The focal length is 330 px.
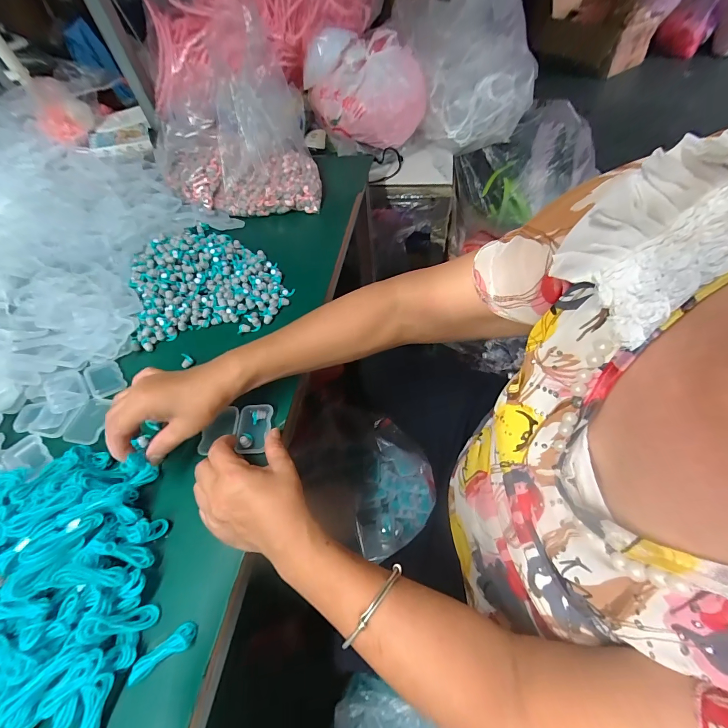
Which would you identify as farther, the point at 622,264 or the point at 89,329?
the point at 89,329

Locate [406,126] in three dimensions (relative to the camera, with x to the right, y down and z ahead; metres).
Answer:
(0.097, -0.539, 0.751)

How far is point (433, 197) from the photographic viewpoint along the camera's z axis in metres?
0.778

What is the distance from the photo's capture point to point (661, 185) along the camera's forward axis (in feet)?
0.585

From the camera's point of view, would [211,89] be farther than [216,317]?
Yes

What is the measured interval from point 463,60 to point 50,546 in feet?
3.524

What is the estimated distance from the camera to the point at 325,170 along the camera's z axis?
27.39 inches

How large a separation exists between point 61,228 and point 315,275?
0.466 metres

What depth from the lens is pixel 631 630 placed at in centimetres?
17.8

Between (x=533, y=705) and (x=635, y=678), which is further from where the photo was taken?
(x=533, y=705)

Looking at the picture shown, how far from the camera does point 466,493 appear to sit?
390 millimetres

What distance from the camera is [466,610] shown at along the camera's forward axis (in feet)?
0.837

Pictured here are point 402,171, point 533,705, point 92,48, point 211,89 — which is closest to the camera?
point 533,705

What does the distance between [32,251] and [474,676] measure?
796mm

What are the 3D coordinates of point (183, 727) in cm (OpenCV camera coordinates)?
(-13.3, 26.7, 24.3)

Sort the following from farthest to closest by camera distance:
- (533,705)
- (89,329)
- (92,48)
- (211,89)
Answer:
1. (92,48)
2. (211,89)
3. (89,329)
4. (533,705)

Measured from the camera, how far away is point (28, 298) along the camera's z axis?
0.493 m

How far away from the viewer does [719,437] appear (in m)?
0.151

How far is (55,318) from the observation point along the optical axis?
0.454 meters

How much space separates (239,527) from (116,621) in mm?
113

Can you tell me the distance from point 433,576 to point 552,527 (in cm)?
34.1

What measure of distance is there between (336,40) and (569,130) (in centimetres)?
54.7

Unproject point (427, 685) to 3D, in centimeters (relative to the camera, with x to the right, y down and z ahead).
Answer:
(4.2, 21.4, 22.0)
